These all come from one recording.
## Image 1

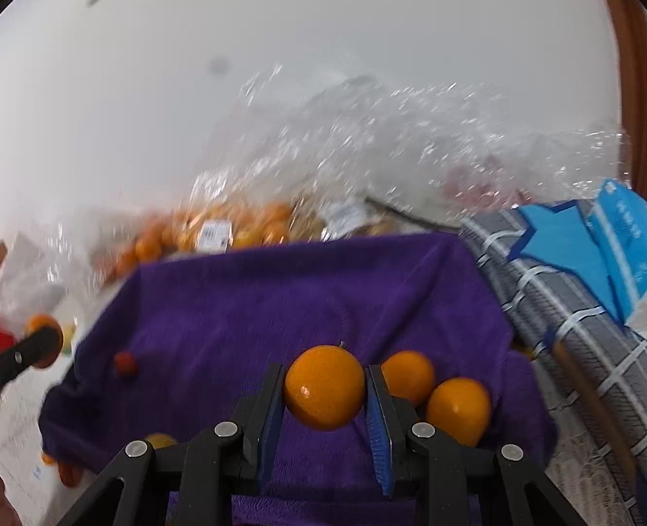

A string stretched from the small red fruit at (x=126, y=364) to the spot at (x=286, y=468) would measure 6.1 inches.
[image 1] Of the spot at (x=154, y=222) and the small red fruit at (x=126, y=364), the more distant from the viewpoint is the spot at (x=154, y=222).
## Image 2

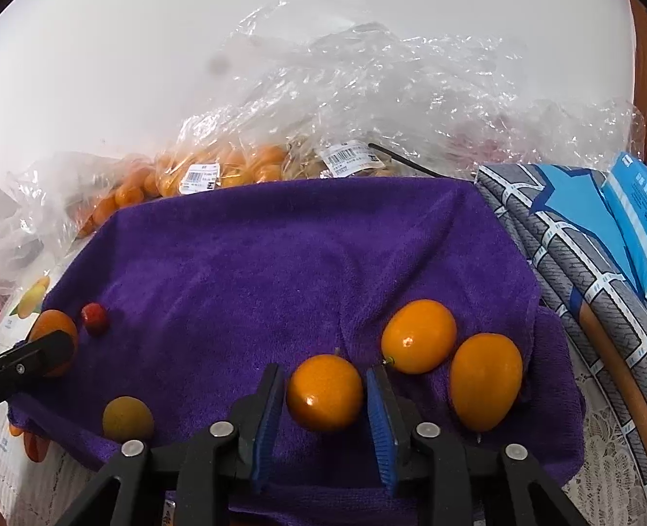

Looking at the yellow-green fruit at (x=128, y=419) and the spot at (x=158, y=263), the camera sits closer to the yellow-green fruit at (x=128, y=419).
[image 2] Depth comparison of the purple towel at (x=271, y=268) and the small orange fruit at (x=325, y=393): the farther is the purple towel.
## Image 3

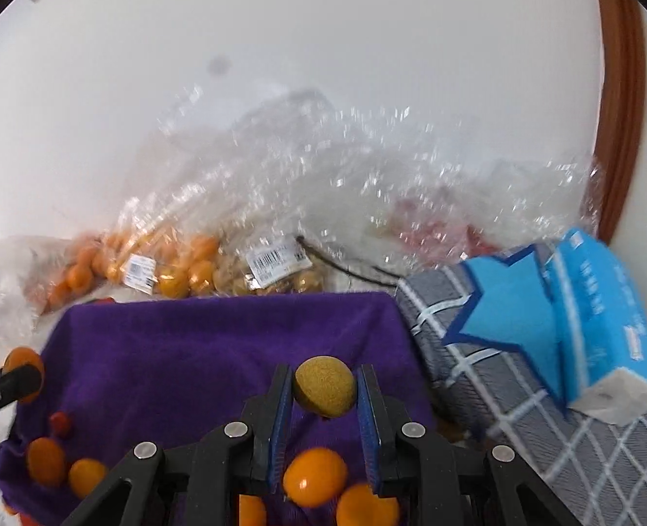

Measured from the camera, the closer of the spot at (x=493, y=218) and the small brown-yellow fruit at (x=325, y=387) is the small brown-yellow fruit at (x=325, y=387).
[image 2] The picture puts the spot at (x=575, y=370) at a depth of 4.6 inches.
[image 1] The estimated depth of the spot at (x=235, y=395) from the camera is 7.0 inches.
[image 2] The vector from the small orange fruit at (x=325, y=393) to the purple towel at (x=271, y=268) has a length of 4.6 inches.
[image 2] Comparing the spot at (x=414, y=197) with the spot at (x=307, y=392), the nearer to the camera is the spot at (x=307, y=392).
